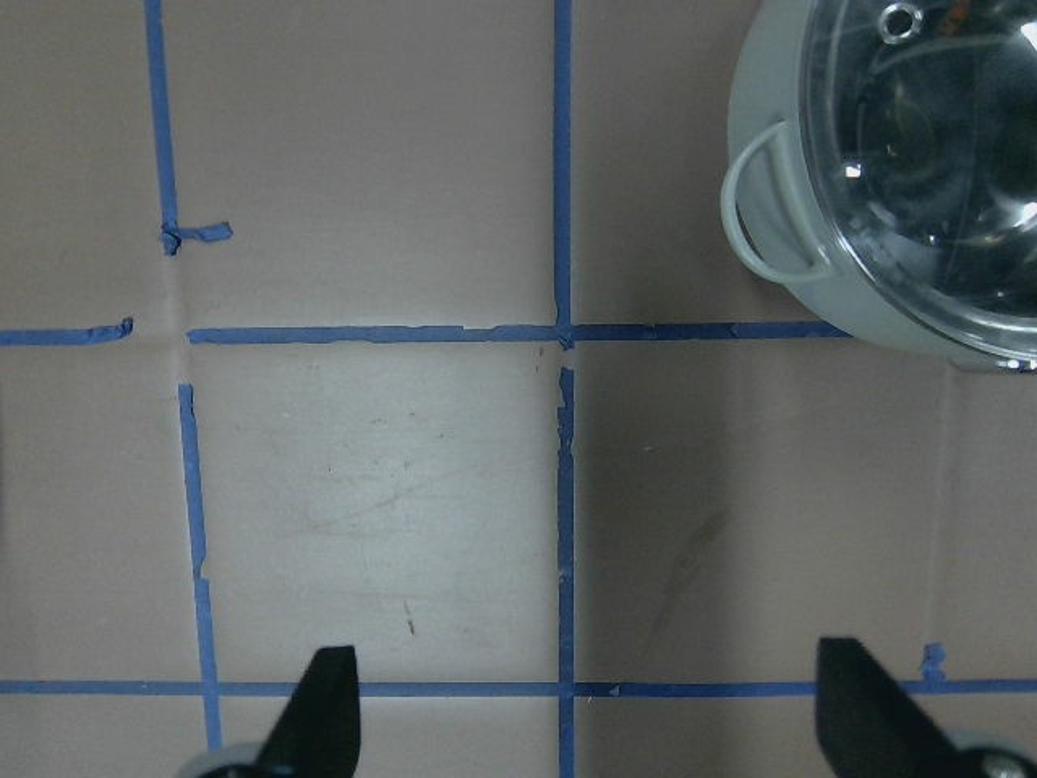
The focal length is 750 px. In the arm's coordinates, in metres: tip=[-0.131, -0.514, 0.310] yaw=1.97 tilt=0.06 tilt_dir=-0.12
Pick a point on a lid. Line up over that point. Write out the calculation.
Lid: at (942, 138)
Spot straight below the gripper: (557, 406)
Offset right in the picture ≈ 0.205 m
Offset up in the picture ≈ 0.152 m
Picture right, in the arm's axes = (cos(yaw), sin(yaw)) = (cos(1.97), sin(1.97)) = (-0.389, 0.921)
Picture up, in the arm's axes = (-sin(yaw), cos(yaw)) = (-0.921, -0.389)
Move = offset right × picture right + offset up × picture up = 0.205 × (-0.389, 0.921) + 0.152 × (-0.921, -0.389) = (-0.220, 0.130) m
Goal = tip + move = (-0.131, -0.514) + (-0.220, 0.130) = (-0.351, -0.384) m
Distance to move = √((-0.220)² + 0.130²) = 0.256 m
Lined up to begin with (within 0.02 m)? 0.256 ≥ 0.02, so no
